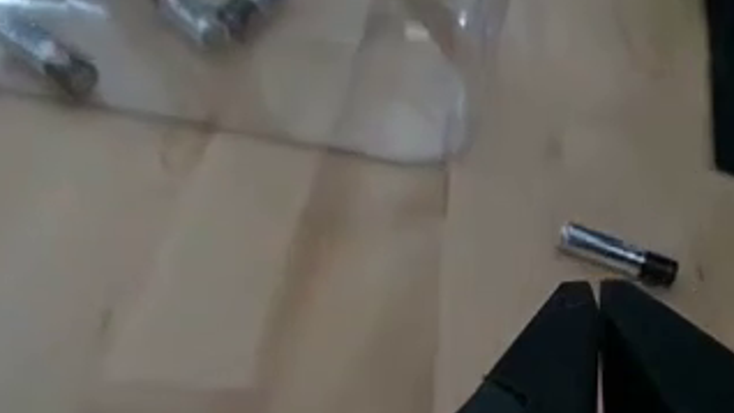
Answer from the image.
### Note to self: check how much farther the spot at (725, 194) is from the camera than the spot at (33, 349). Tell me briefly.
Something like 2.2 in.

### Note to self: check how much farther the spot at (388, 151) is from the camera than the spot at (446, 331). Tell me briefly.
Something like 2.6 in.

### Note to self: check how much farther the spot at (557, 3) is from the camera than the spot at (255, 160). Tell me briefly.
Something like 4.2 in.

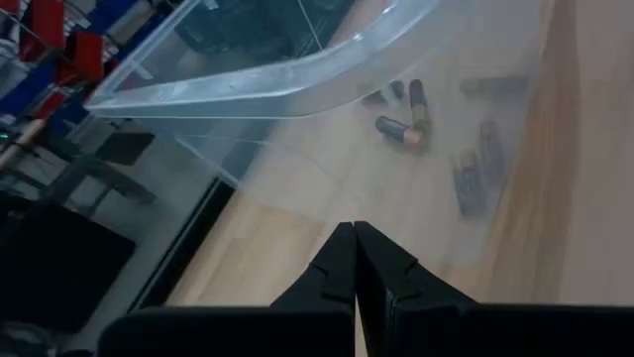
### Note to self: check how much farther the spot at (19, 322) is from the camera than the spot at (405, 155). Tell me briefly.
Something like 54.4 in.

### Note to self: check how much farther the spot at (136, 249) is from the camera than the spot at (164, 268). Tell me briefly.
Something like 66.0 in.

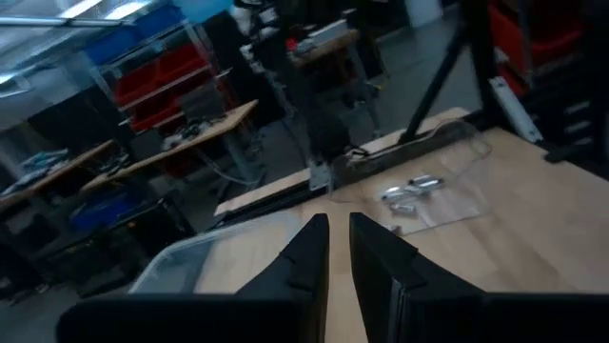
### Note to self: check how much farther the spot at (123, 249) is from the camera than the spot at (535, 56). Tell me briefly.
Something like 41.9 in.

### Note to self: check how much farther the spot at (22, 248) is from the camera than the spot at (497, 19). Tell me briefly.
Something like 46.2 in.

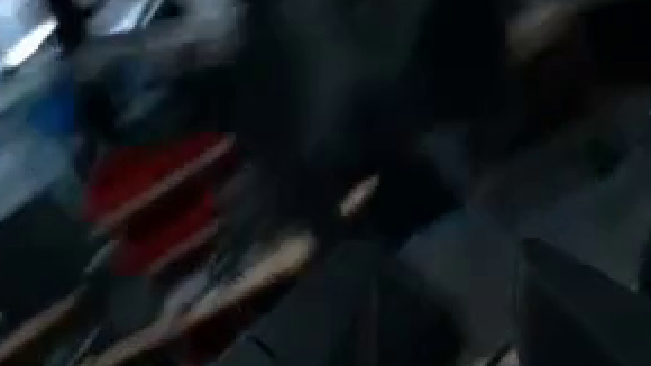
### Note to self: check how much farther the spot at (14, 55) is from the camera than the spot at (187, 169). Tell me briefly.
Something like 21.4 in.

### Note to self: check how much farther the spot at (573, 10) is from the camera than the spot at (591, 281). Tell me briefly.
Something like 3.9 in.

